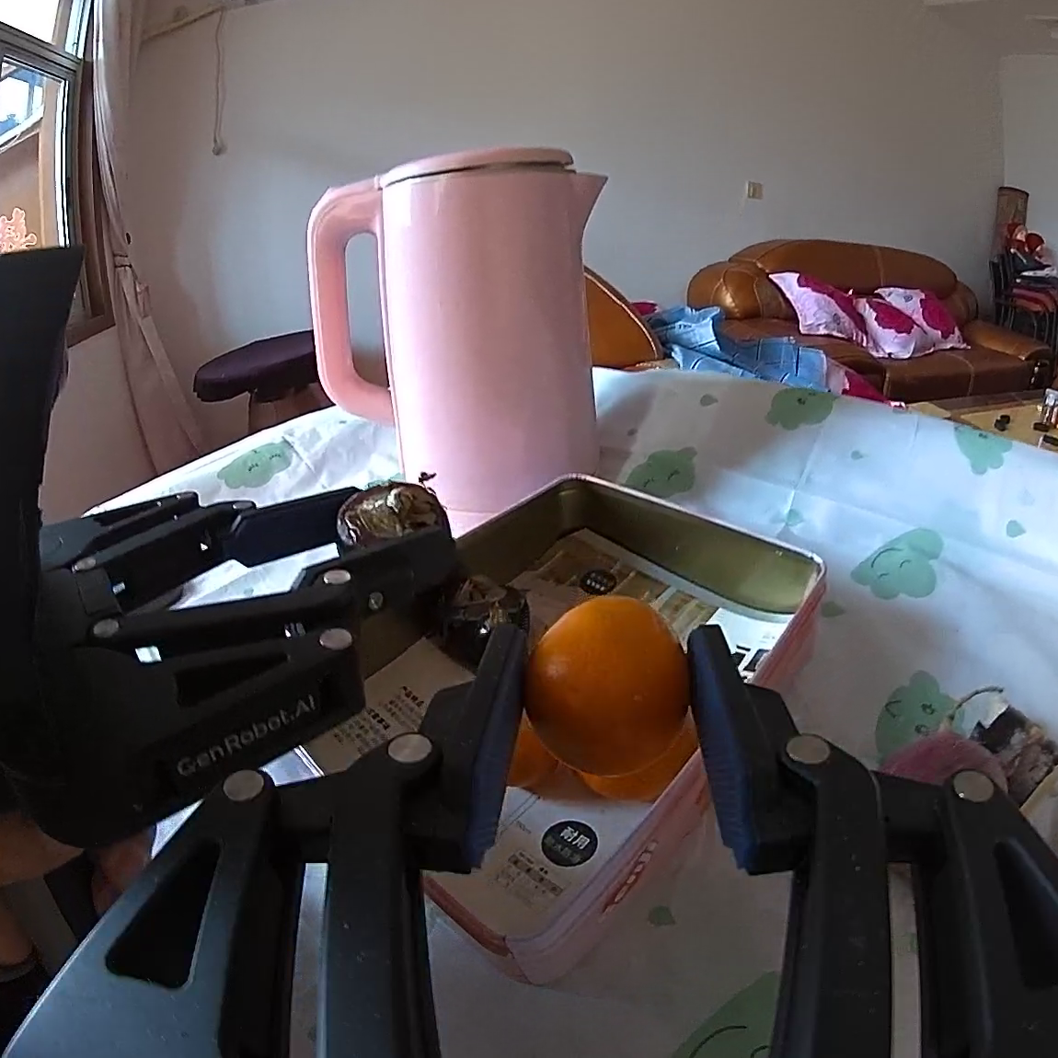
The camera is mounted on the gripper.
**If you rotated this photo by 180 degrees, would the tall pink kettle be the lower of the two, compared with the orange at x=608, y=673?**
yes

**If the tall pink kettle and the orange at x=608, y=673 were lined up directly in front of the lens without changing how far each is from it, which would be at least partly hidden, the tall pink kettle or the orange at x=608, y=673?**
the tall pink kettle

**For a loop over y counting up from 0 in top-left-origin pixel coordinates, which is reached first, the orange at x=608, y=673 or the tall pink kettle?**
the tall pink kettle

